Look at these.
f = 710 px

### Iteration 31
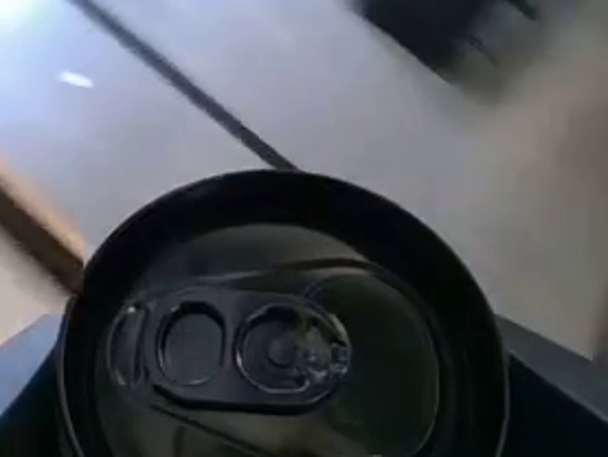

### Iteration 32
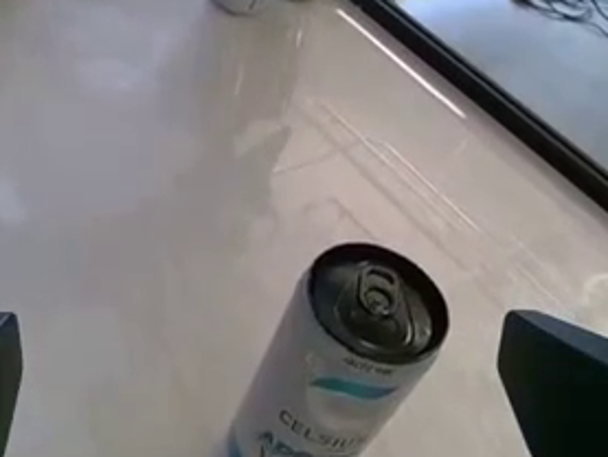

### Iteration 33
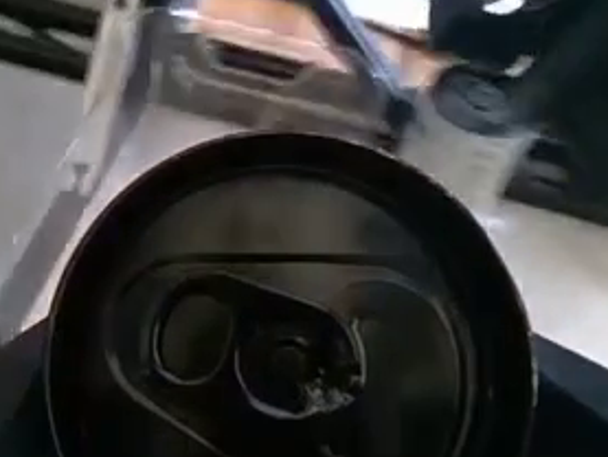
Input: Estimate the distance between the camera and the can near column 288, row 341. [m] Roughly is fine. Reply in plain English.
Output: Depth: 0.1 metres.
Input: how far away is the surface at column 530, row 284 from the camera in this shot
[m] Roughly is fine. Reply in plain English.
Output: The camera is 0.5 metres from the surface at column 530, row 284.
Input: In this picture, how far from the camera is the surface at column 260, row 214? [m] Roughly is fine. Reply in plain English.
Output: 0.1 metres from the camera.
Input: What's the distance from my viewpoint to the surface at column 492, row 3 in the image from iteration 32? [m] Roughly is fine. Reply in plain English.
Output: Maybe 3.0 metres.
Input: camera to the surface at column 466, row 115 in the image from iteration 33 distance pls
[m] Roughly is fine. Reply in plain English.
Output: Somewhere near 0.4 metres.
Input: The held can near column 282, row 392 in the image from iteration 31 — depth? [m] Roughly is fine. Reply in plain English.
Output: Roughly 0.1 metres.
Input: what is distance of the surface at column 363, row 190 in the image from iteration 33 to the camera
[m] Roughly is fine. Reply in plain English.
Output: About 0.1 metres.
